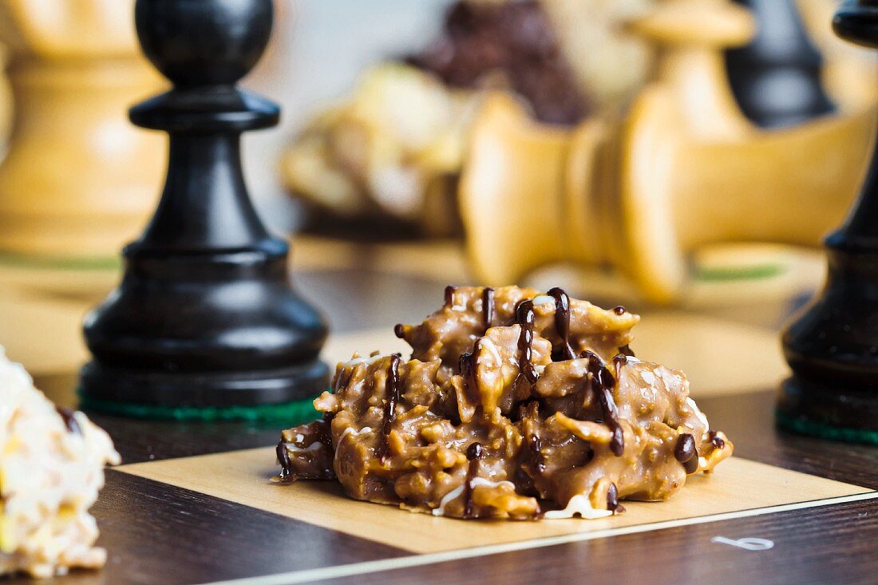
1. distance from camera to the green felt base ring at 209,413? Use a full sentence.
Relative to the camera, the green felt base ring at 209,413 sits at a depth of 0.25 m.
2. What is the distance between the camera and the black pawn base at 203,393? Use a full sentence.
From where the picture was taken, the black pawn base at 203,393 is about 0.25 m away.
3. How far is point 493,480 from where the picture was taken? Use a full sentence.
The camera is separated from point 493,480 by 0.20 m.
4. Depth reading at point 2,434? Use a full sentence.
The distance from the camera to point 2,434 is 0.18 m.
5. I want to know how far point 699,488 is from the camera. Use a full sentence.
Seen from the camera, point 699,488 lies at a depth of 0.21 m.
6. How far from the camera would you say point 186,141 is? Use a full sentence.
Point 186,141 sits 0.25 m from the camera.
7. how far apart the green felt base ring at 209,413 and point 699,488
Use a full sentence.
The segment joining the green felt base ring at 209,413 and point 699,488 has a length of 0.07 m.
